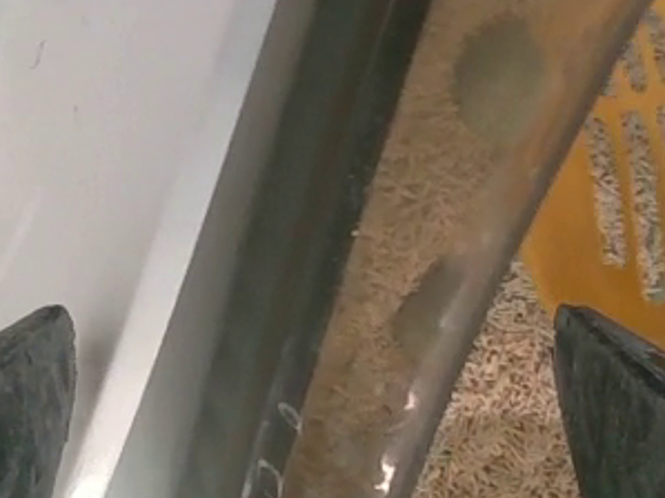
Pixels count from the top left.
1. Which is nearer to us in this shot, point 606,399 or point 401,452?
point 606,399
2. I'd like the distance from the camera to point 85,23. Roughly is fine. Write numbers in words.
seventeen centimetres
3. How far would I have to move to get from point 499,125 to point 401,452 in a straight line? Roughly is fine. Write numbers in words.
seven centimetres
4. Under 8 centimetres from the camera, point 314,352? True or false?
false
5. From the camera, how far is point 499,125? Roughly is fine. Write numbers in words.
seventeen centimetres
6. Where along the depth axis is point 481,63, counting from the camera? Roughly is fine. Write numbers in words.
seventeen centimetres
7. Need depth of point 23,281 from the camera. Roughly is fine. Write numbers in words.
eighteen centimetres
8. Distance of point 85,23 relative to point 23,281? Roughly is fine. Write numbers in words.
five centimetres
